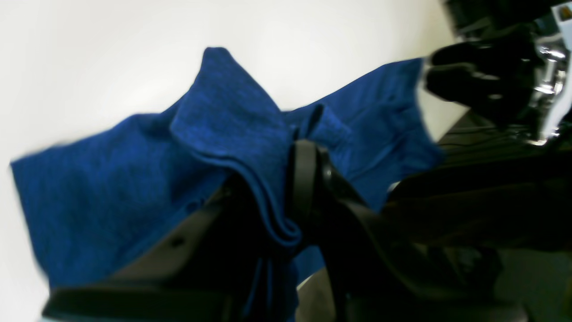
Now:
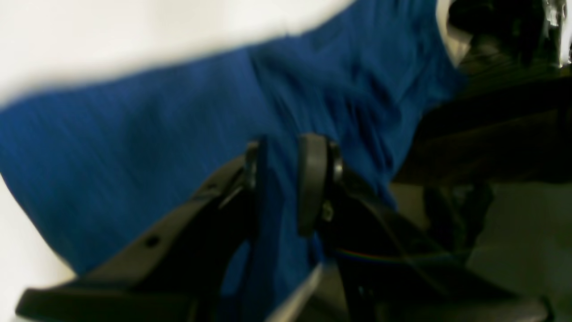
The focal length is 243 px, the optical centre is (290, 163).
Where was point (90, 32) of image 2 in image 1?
[127, 99]
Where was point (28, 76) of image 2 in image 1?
[79, 129]
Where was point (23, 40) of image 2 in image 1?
[80, 103]
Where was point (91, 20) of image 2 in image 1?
[129, 90]
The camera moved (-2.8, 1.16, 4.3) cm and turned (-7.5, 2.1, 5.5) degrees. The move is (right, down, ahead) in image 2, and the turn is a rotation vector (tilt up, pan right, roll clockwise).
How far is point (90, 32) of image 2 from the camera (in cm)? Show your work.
Match in image 1: (127, 99)
Lens distortion: small
With the camera's turn undone = (127, 99) rotated by (7.5, -2.1, -5.5) degrees = (99, 79)
Shift in y = 79 - 32 = 47 px
Pixels from centre = 79 - 163 = -84 px
Depth = (focal length · move down - pixels from centre · move ahead) / shift = (243 · 1.16 - (-84) · 4.3) / 47 = (281.88 - (-361.2)) / 47 = 643.08 / 47 = 13.7 cm
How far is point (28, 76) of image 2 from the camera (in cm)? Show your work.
Match in image 1: (79, 129)
Lens distortion: too large to triangulate
Depth ≈ 11.8 cm
